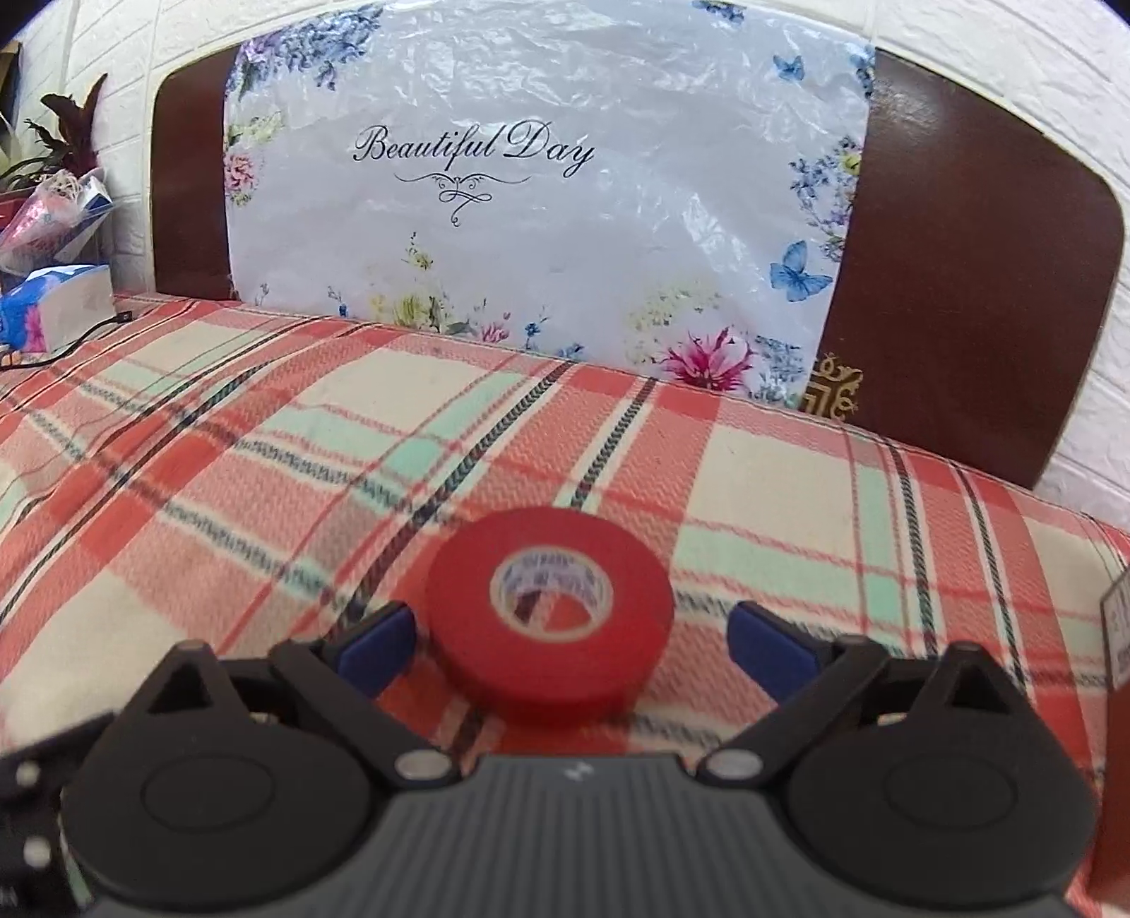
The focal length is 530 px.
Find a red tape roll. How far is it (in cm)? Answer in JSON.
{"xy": [551, 610], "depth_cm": 14.1}
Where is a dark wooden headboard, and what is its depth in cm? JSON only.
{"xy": [982, 256], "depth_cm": 21.6}
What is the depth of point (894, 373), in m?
0.272
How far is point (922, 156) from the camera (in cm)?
20.1
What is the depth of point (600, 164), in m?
0.258
